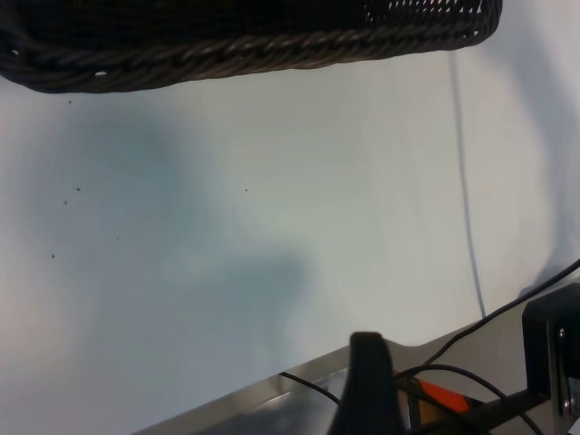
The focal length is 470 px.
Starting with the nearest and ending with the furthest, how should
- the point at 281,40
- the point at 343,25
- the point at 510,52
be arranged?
the point at 281,40
the point at 343,25
the point at 510,52

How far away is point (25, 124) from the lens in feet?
0.653

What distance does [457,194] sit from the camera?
0.335 metres

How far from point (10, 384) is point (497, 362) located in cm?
33.3

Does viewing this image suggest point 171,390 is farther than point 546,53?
No

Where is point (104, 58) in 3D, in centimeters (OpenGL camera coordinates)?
(-7.3, 5.6, -17.9)

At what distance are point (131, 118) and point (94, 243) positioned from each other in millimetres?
60

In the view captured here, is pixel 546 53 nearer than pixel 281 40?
No

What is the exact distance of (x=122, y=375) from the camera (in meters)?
0.228

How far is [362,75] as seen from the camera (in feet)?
0.933

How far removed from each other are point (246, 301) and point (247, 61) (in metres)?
0.127

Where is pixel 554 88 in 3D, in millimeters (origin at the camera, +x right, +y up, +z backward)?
(208, 95, -380)

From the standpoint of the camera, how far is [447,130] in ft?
1.064

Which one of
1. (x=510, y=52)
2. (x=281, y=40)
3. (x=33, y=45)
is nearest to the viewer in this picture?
(x=33, y=45)

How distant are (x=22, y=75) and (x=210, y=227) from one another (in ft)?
0.356

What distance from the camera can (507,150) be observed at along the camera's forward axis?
359 mm

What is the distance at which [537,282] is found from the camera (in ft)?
1.280

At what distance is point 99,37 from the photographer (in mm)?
227

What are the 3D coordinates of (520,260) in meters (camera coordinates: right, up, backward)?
(0.179, -0.044, -0.377)

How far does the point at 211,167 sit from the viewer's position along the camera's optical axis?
0.241 meters

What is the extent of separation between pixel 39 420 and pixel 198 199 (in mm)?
122

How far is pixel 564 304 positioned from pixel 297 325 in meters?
0.196
